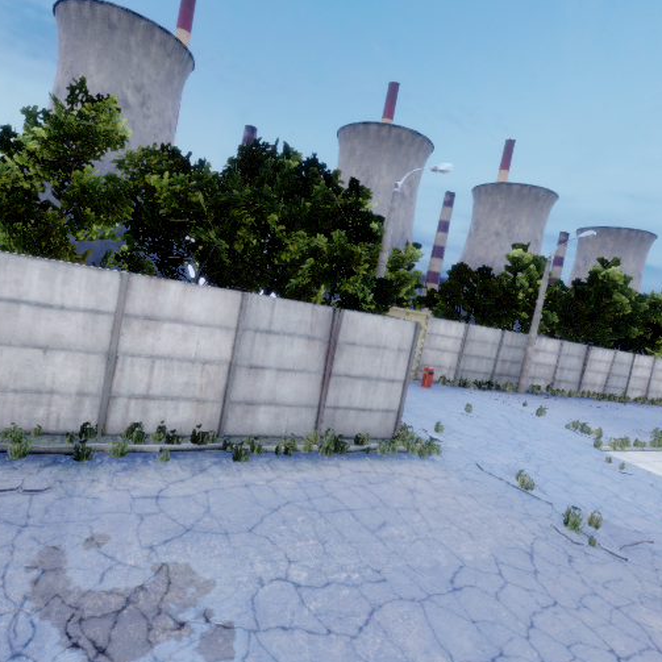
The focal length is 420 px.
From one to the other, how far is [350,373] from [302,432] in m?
2.15

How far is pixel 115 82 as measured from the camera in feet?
229

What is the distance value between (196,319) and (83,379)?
273cm

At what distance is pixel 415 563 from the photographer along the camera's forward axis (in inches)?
286

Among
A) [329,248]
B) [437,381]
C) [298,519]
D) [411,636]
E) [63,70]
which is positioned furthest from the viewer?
[63,70]

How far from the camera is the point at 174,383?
10030mm

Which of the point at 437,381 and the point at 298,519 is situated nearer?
the point at 298,519

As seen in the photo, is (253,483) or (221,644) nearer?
(221,644)

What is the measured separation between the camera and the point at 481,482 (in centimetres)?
1140

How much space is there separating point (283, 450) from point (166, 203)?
798 centimetres

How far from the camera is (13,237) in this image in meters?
8.76

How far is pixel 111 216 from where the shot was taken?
995cm

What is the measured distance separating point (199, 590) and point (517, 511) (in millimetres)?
7553

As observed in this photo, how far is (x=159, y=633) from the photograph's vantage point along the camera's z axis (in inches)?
194

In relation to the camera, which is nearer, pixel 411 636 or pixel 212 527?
pixel 411 636

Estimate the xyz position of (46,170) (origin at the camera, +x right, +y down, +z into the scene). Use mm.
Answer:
(-6903, -3905, 9837)

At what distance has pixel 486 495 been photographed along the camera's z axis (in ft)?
34.9

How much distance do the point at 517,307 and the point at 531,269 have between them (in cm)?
356

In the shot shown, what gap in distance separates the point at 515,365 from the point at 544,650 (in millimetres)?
23984

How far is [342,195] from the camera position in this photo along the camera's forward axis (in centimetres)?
1391

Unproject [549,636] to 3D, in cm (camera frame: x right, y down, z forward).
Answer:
(308, 431, 626)

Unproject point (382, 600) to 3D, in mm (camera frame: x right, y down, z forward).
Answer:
(722, 3850, 6237)

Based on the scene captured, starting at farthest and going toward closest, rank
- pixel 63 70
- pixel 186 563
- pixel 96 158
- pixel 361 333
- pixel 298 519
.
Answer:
1. pixel 63 70
2. pixel 361 333
3. pixel 96 158
4. pixel 298 519
5. pixel 186 563
